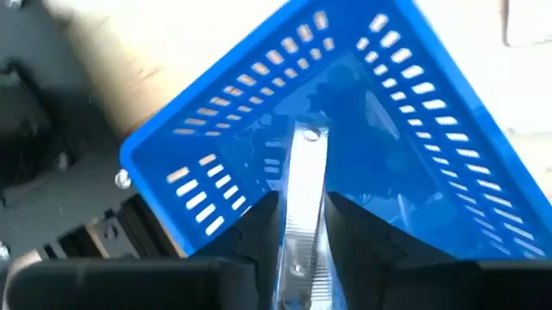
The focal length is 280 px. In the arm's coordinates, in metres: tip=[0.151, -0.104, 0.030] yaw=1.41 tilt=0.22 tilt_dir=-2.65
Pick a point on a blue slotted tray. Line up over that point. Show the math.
Blue slotted tray: pixel (216, 129)
Where the gripper would land: (304, 206)
Offset right in the picture ≈ -0.044 m
Offset up in the picture ≈ 0.027 m
Picture right, in the arm's axes = (cos(yaw), sin(yaw)) = (cos(1.41), sin(1.41)) = (0.160, 0.987)
Picture up, in the arm's axes = (-sin(yaw), cos(yaw)) = (-0.987, 0.160)
Move = offset right × picture right + offset up × picture up = -0.044 × (0.160, 0.987) + 0.027 × (-0.987, 0.160) = (-0.034, -0.039) m
New position = tip + move = (0.151, -0.104) + (-0.034, -0.039) = (0.117, -0.143) m
Distance to move = √((-0.034)² + (-0.039)²) = 0.052 m
Already lined up (within 0.02 m)? 0.052 ≥ 0.02, so no
